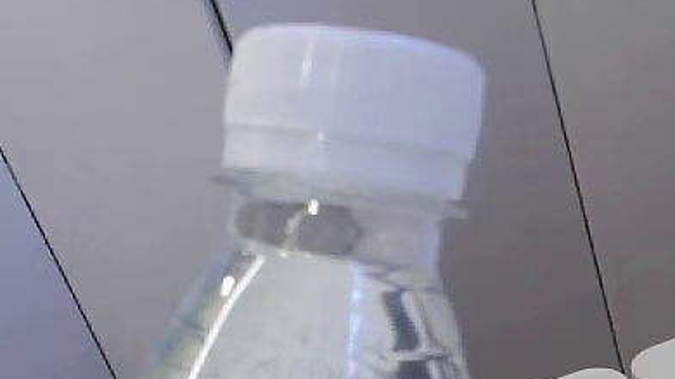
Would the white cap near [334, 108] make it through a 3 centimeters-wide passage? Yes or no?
Yes.
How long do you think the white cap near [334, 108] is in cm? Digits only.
3.1
